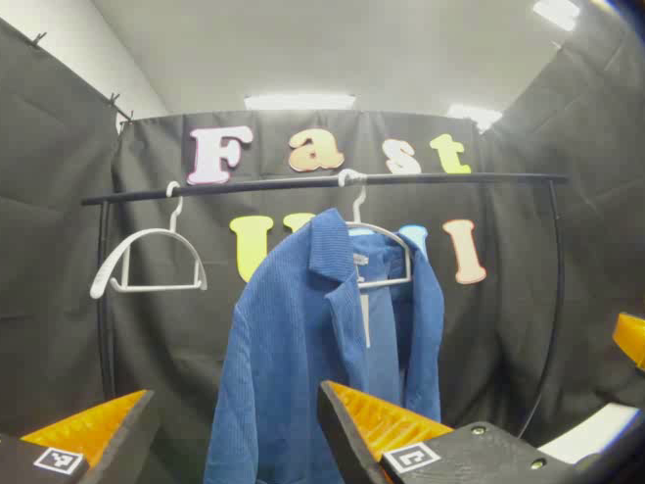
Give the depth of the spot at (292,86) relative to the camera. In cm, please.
274.8 cm or so.

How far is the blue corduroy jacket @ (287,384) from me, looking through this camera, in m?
I'd estimate 0.320 m.

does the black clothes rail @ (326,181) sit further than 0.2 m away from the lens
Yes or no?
Yes.

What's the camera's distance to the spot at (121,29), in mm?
1428 mm from the camera.

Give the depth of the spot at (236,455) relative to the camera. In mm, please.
Somewhere near 248 mm.

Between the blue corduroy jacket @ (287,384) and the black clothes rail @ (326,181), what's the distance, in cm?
Just about 33.5 cm.

